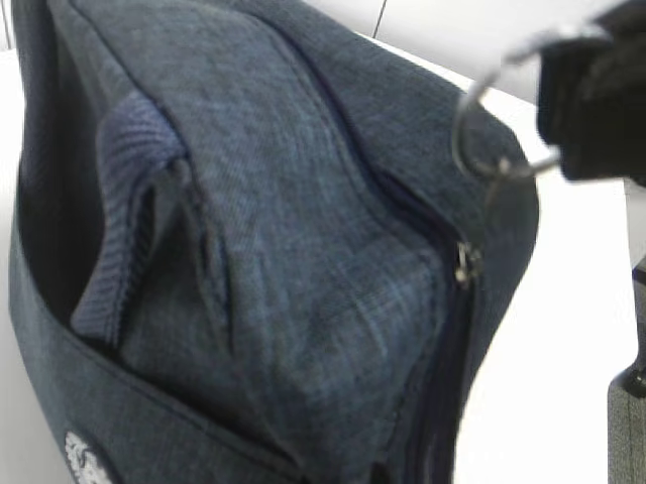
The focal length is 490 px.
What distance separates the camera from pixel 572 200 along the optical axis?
0.425 metres

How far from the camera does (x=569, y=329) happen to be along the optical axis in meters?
0.351

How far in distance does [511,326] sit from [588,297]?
7.8 centimetres

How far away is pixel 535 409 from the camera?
0.311m

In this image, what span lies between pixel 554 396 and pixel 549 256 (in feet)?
0.360

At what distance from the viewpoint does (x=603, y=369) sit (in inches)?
13.45

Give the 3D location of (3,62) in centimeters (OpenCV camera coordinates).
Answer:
(-24.0, -12.4, 37.2)

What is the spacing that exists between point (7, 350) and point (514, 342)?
0.975 feet

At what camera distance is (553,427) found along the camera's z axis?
12.10 inches

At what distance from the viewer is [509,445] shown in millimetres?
293

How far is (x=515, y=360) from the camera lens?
1.066ft

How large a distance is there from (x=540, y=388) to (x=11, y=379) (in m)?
0.303

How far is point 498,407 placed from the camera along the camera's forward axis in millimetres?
304

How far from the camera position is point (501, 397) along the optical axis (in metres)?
0.308

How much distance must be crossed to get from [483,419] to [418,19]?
0.421 meters

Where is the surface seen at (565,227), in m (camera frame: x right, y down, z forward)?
(0.194, -0.001, 0.404)

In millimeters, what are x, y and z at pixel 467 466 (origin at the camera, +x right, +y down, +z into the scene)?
(79, 133, 278)

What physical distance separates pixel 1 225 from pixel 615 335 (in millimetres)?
415
